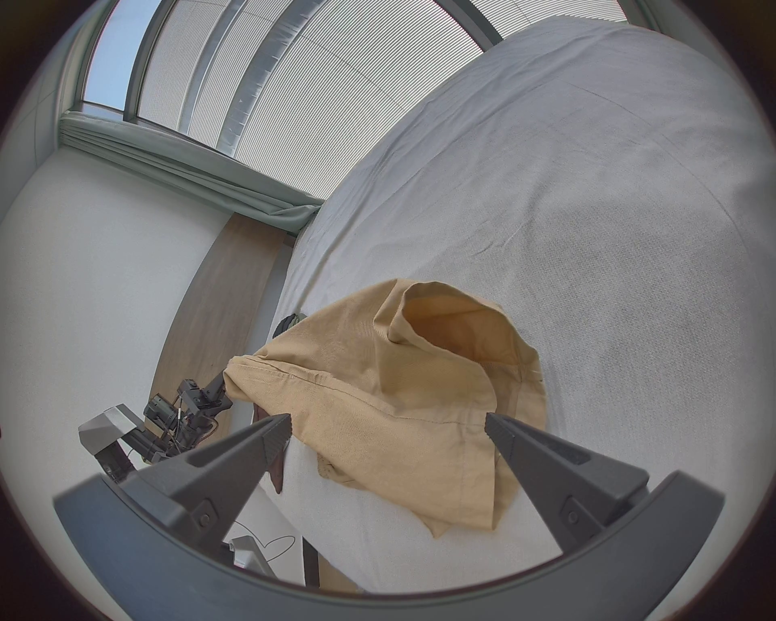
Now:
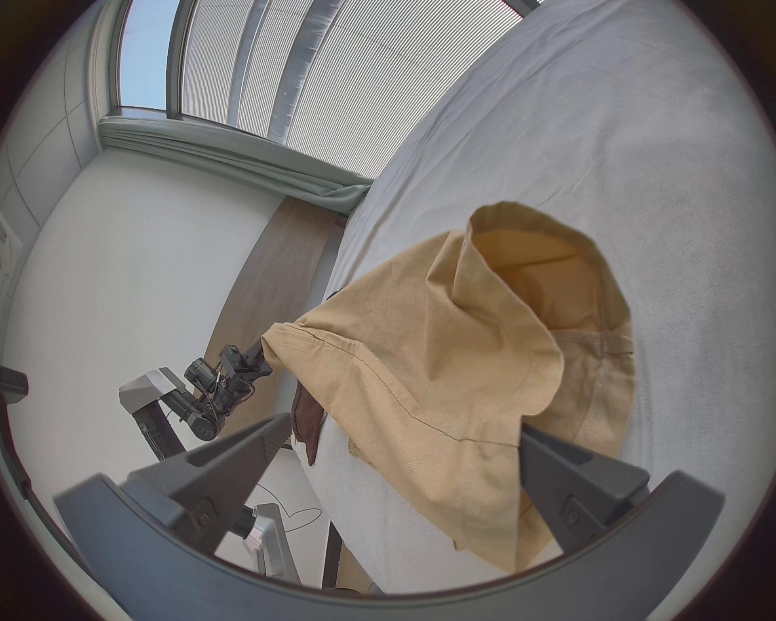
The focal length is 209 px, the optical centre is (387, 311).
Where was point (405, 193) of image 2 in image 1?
[356, 222]
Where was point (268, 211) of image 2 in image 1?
[216, 228]
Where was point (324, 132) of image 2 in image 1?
[277, 150]
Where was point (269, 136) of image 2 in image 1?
[219, 145]
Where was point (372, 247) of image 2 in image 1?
[323, 273]
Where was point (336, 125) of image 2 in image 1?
[290, 144]
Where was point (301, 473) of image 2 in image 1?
[269, 503]
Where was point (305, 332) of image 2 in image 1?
[268, 365]
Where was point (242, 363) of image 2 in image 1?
[203, 398]
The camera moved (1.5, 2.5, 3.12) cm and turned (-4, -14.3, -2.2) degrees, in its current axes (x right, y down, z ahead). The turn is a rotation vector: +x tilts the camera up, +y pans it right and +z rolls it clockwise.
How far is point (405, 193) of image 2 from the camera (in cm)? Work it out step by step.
In image 1: (356, 222)
Lens distortion: too large to triangulate
Depth by eye ≈ 52.6 cm
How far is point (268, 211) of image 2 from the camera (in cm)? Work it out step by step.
In image 1: (216, 228)
Lens distortion: too large to triangulate
Depth by eye ≈ 119.5 cm
